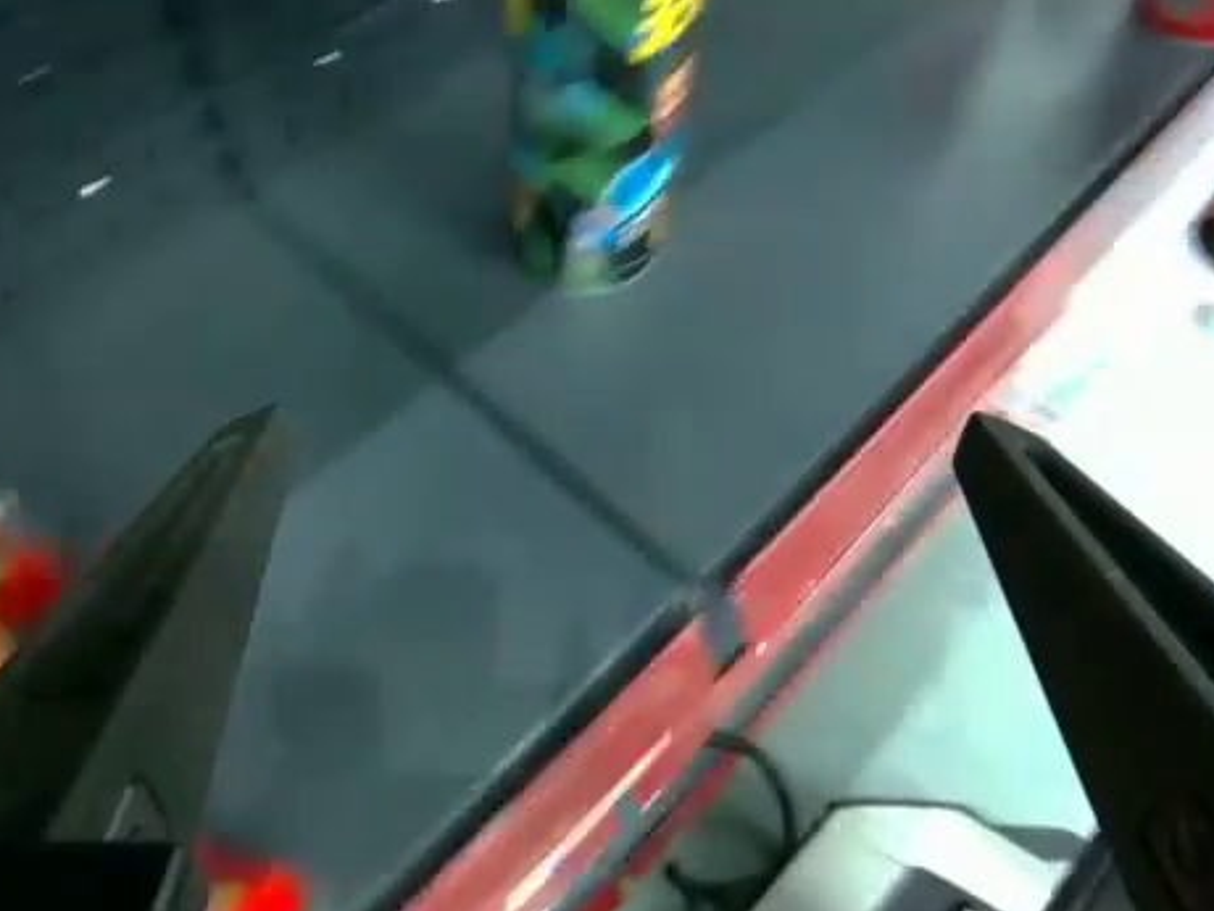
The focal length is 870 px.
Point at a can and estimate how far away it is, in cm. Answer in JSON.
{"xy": [604, 40], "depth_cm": 28.6}
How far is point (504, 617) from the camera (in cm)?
30.9
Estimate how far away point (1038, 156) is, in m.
0.44
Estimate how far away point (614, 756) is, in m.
0.30
